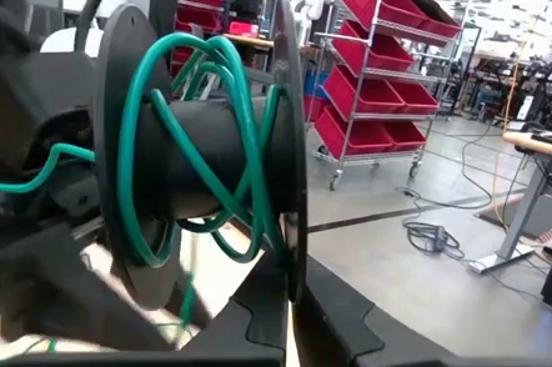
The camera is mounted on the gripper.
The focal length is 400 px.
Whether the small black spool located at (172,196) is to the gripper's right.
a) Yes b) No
b)
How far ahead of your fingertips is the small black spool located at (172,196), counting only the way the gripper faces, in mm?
14 mm
